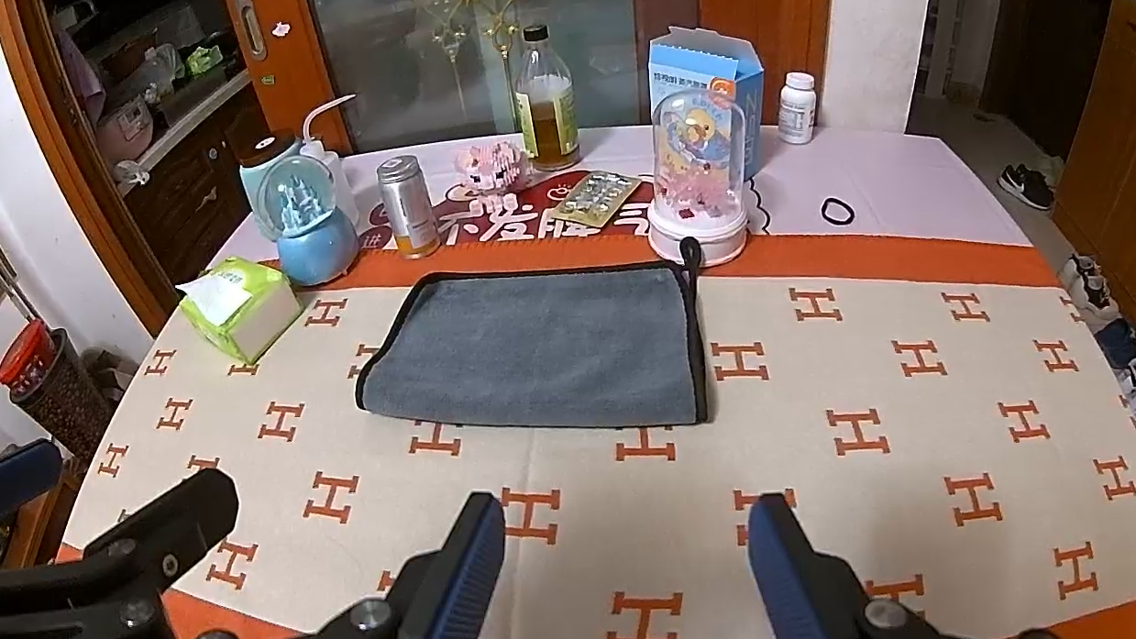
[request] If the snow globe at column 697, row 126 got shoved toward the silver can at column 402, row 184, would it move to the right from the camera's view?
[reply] no
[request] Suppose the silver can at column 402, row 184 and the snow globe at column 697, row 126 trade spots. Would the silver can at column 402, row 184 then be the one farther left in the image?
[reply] no
